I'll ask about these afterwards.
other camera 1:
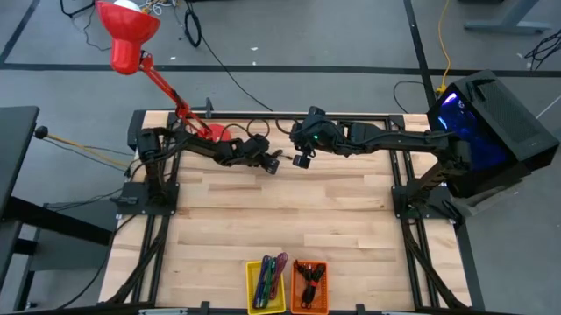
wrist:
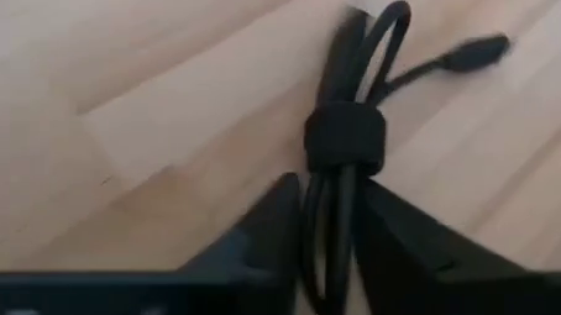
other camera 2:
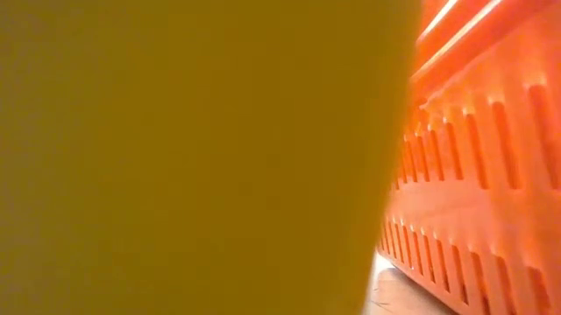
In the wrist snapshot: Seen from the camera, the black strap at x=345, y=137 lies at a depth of 8 centimeters.
